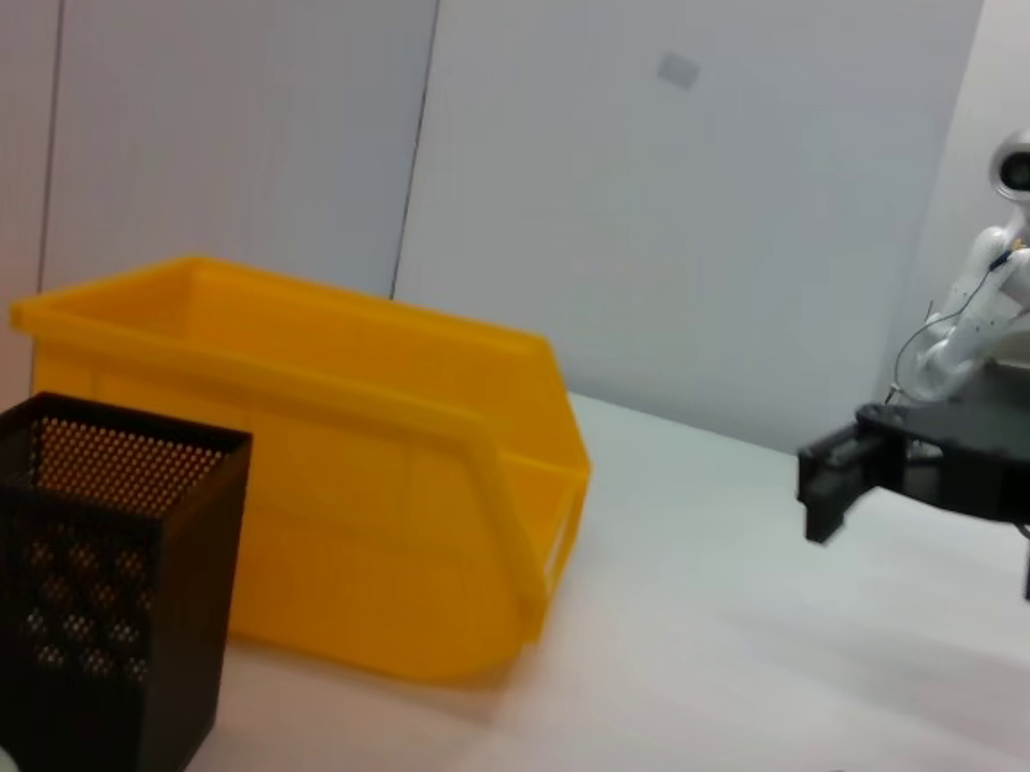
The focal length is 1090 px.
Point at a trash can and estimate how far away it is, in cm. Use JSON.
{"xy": [322, 449], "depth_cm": 40.8}
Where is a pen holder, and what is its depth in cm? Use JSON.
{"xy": [108, 576], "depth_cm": 29.9}
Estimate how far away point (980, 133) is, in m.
2.281
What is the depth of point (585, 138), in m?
0.872
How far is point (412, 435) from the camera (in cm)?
39.9
